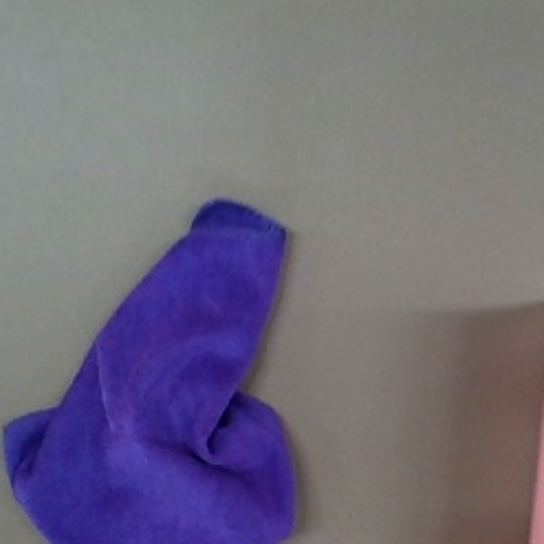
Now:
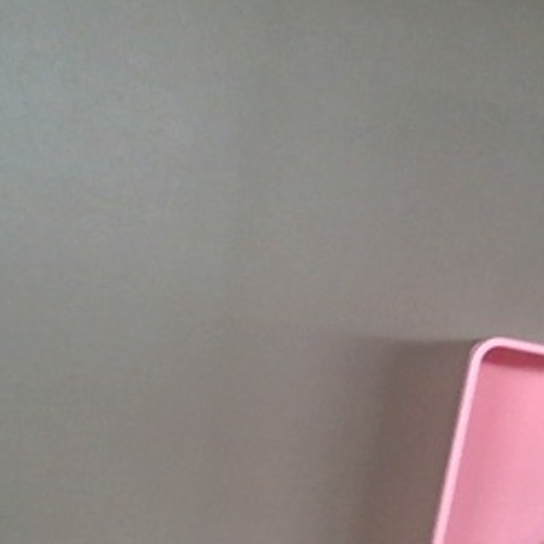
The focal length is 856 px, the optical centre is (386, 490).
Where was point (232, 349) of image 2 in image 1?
[280, 346]
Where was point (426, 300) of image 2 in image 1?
[498, 260]
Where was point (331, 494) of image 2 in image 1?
[412, 495]
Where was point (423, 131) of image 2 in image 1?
[475, 58]
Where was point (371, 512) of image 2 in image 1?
[458, 509]
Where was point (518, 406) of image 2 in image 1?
out of view
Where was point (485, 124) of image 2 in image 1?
out of view
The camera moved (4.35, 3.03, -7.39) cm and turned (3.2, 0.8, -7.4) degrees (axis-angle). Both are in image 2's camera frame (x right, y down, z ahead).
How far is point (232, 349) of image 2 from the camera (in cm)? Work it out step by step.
Same point in image 1: (280, 346)
Lens distortion: small
Corrected for the turn = (280, 346) rotated by (-3.2, -0.8, 7.4) degrees = (285, 381)
Parallax in x = 285 - 232 = 53 px
Pixels from centre = 285 - 386 = -101 px
Depth = (focal length * move right - pixels from centre * move ahead) / parallax = (856 * 4.35 - (-101) * (-7.39)) / 53 = (3723.6 - 746.39) / 53 = 2977.21 / 53 = 56.2 cm
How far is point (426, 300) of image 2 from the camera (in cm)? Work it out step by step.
Same point in image 1: (498, 260)
Lens distortion: small
Corrected for the turn = (498, 260) rotated by (-3.2, -0.8, 7.4) degrees = (510, 326)
Parallax in x = 510 - 426 = 84 px
Pixels from centre = 510 - 386 = 124 px
Depth = (focal length * move right - pixels from centre * move ahead) / parallax = (856 * 4.35 - 124 * (-7.39)) / 84 = (3723.6 - (-916.36)) / 84 = 4639.96 / 84 = 55.2 cm
